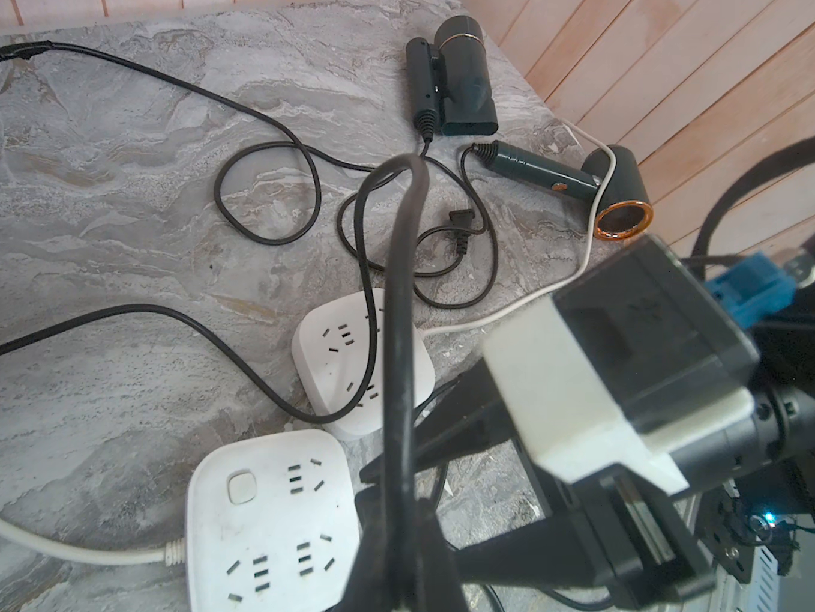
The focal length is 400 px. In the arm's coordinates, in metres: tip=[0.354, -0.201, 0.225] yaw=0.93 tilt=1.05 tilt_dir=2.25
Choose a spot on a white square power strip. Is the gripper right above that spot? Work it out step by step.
White square power strip: pixel (274, 527)
Where the gripper would land: (279, 533)
Error right in the image: about -0.004 m
Error up in the image: about 0.003 m
Image right, in the arm's axes = (cos(yaw), sin(yaw)) = (cos(0.93), sin(0.93)) = (0.598, 0.802)
Image up, in the arm's axes = (-sin(yaw), cos(yaw)) = (-0.802, 0.598)
Move = error right * image right + error up * image up = -0.004 * (0.598, 0.802) + 0.003 * (-0.802, 0.598) = (-0.005, -0.001) m
Goal = tip + move = (0.354, -0.201) + (-0.005, -0.001) = (0.349, -0.202) m
Distance to move = sqrt((-0.005)^2 + (-0.001)^2) = 0.005 m
Lined up (within 0.02 m)? 0.005 < 0.02, so yes
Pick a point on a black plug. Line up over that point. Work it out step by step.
Black plug: pixel (462, 217)
Where the gripper would land: (279, 533)
Error right in the image: about 0.156 m
Error up in the image: about 0.283 m
Image right, in the arm's axes = (cos(yaw), sin(yaw)) = (cos(0.93), sin(0.93)) = (0.598, 0.802)
Image up, in the arm's axes = (-sin(yaw), cos(yaw)) = (-0.802, 0.598)
Move = error right * image right + error up * image up = 0.156 * (0.598, 0.802) + 0.283 * (-0.802, 0.598) = (-0.134, 0.294) m
Goal = tip + move = (0.354, -0.201) + (-0.134, 0.294) = (0.220, 0.093) m
Distance to move = sqrt((-0.134)^2 + 0.294^2) = 0.323 m
Lined up before moving (within 0.02 m)? 0.323 >= 0.02, so no
